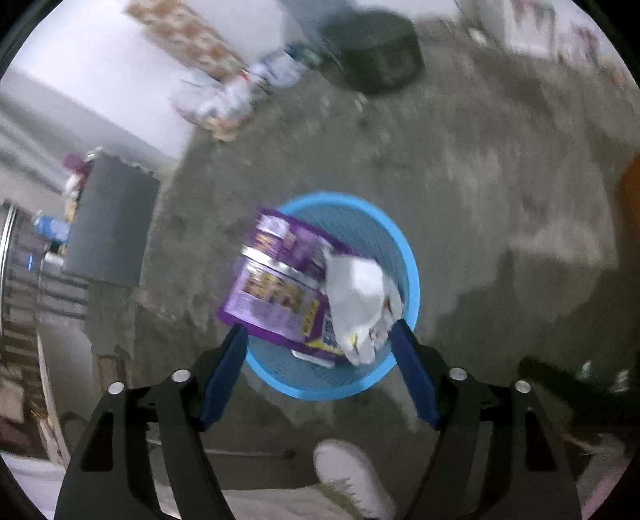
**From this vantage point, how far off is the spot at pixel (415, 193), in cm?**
~45.7 cm

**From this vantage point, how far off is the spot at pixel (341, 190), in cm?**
~53.7 cm

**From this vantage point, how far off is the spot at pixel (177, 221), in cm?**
~85.1 cm

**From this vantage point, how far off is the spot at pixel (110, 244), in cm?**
~78.9 cm

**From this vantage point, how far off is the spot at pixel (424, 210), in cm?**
~44.2 cm

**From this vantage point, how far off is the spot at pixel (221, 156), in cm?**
~81.3 cm

